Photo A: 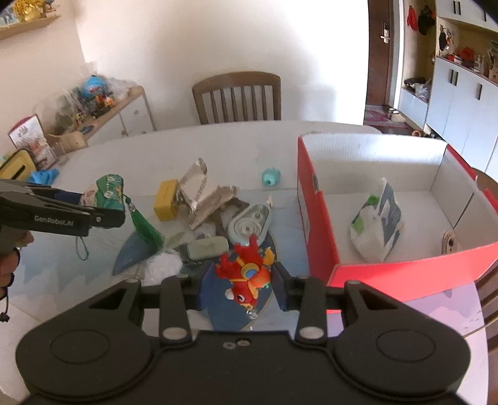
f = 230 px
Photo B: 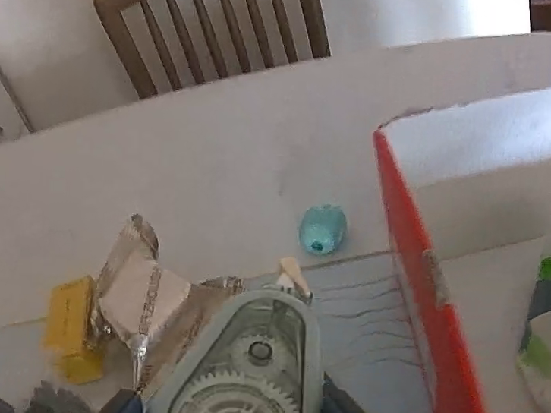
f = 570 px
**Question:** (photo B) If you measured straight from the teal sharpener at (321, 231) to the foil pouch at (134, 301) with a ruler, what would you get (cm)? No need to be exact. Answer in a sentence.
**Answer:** That's roughly 13 cm.

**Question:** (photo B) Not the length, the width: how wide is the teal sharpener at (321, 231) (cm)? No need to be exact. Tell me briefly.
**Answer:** About 3 cm, judging by the image.

